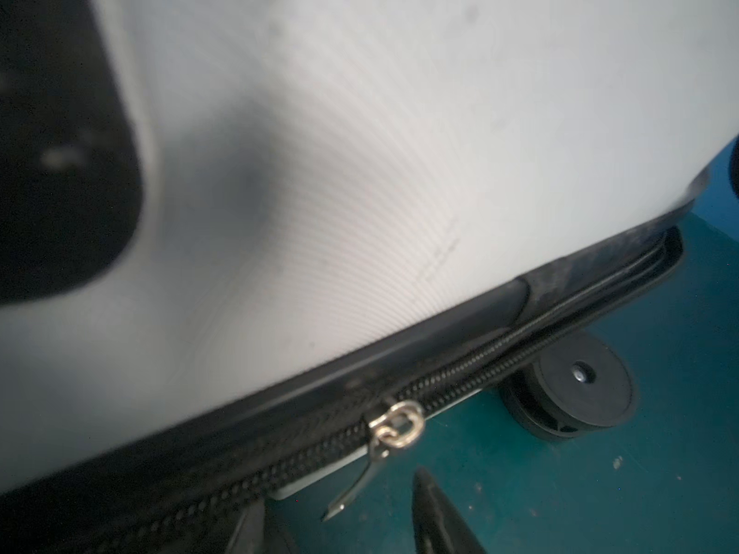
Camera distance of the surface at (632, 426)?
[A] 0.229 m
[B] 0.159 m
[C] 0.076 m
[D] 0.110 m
[A]
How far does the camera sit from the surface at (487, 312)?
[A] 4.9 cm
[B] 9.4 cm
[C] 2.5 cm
[B]
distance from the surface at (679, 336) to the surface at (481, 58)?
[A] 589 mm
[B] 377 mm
[B]
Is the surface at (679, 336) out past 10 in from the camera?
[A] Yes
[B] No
[A]
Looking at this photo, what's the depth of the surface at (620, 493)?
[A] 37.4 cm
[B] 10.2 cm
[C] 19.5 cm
[C]
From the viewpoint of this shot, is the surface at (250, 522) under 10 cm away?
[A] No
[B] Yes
[B]
